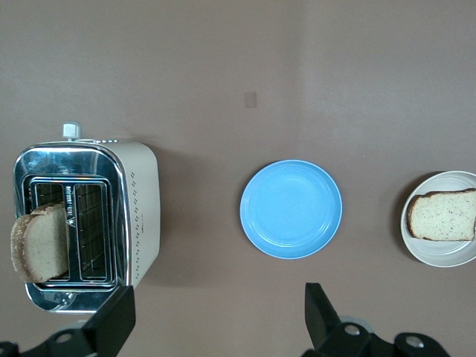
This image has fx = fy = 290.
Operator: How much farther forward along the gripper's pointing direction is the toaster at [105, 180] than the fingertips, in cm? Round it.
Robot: 22 centimeters.
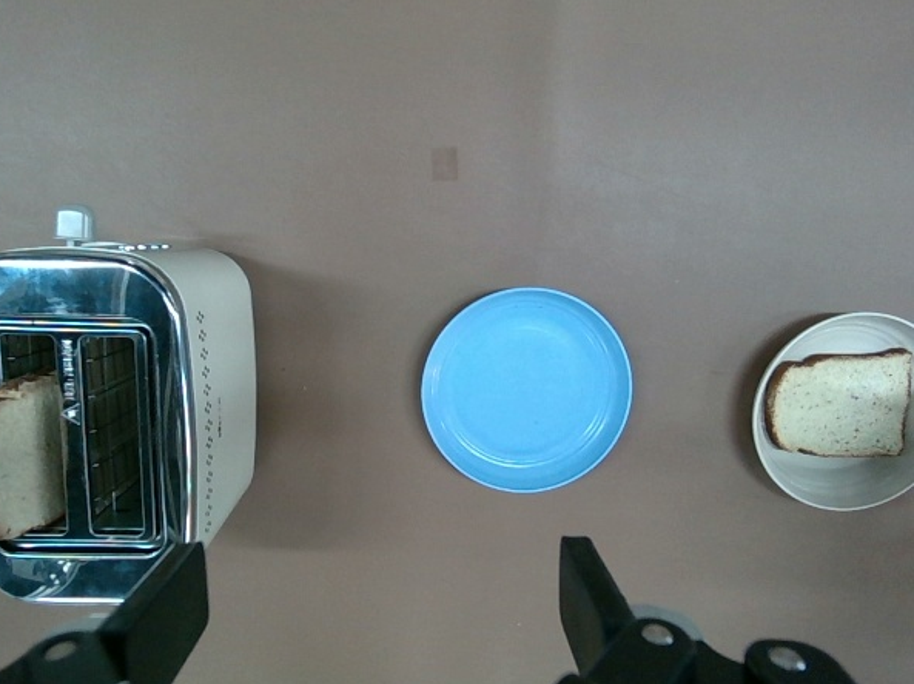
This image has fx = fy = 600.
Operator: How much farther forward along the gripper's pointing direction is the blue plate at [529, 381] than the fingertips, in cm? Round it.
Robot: 41 centimeters.
